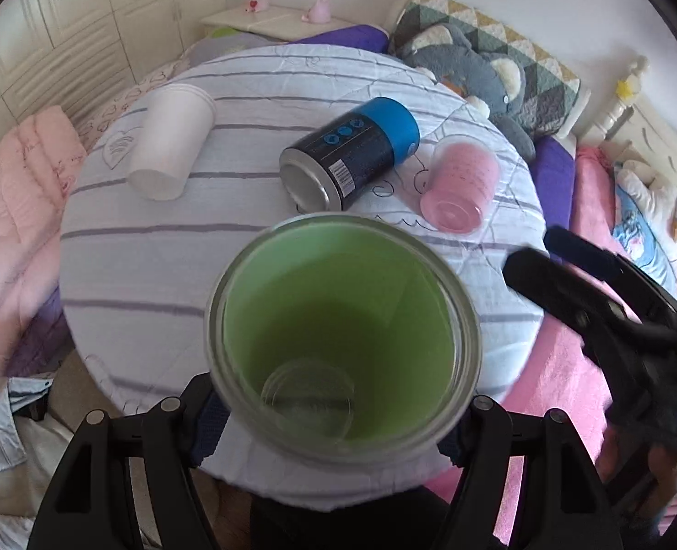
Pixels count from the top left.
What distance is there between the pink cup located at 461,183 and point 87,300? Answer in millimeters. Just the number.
319
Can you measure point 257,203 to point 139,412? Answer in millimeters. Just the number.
189
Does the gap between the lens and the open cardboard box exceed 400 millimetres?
not in the image
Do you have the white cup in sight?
yes
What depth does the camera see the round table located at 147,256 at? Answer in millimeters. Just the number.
189
